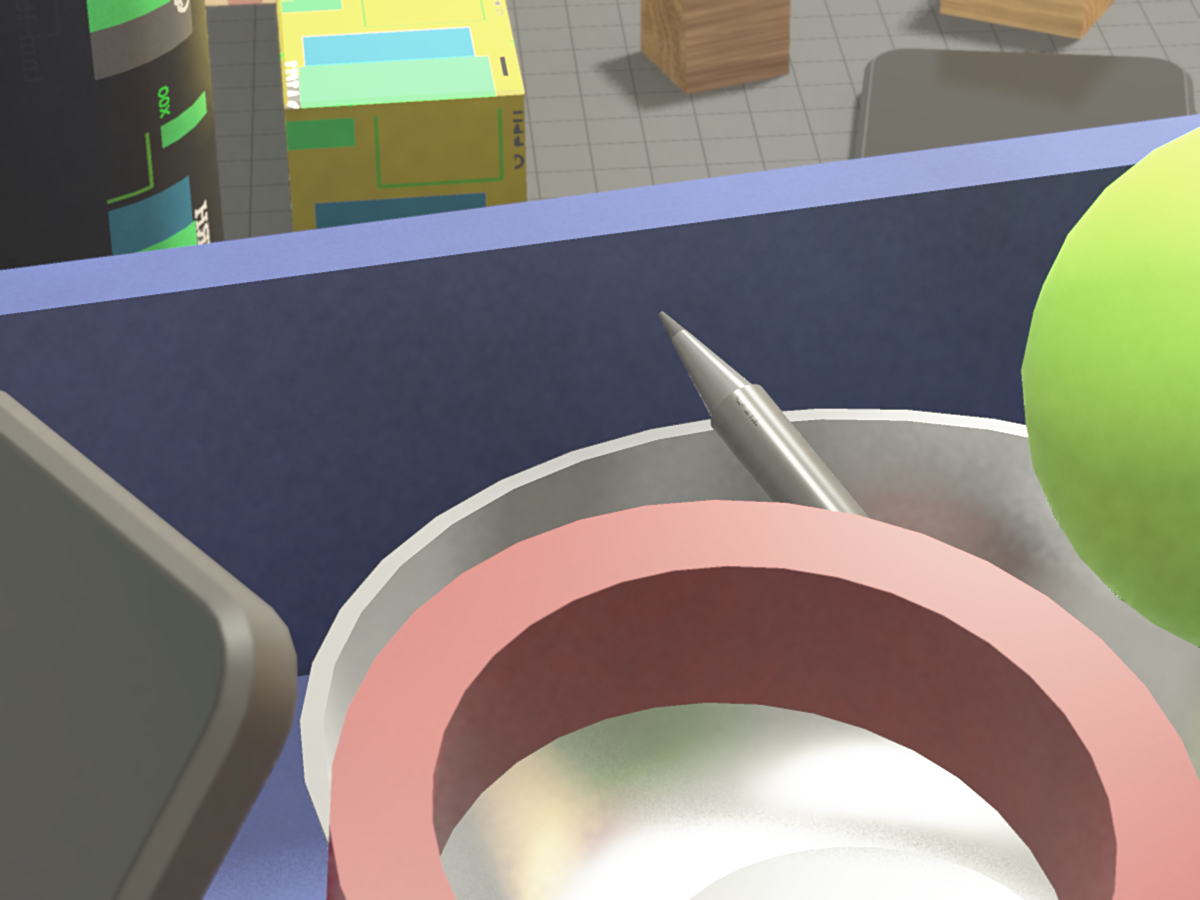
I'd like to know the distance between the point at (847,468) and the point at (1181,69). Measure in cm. 23.7 cm.
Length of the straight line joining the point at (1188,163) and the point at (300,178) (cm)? 25.0 cm.
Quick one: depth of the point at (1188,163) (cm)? 42.3 cm.
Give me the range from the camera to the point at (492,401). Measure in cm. 51.6 cm.
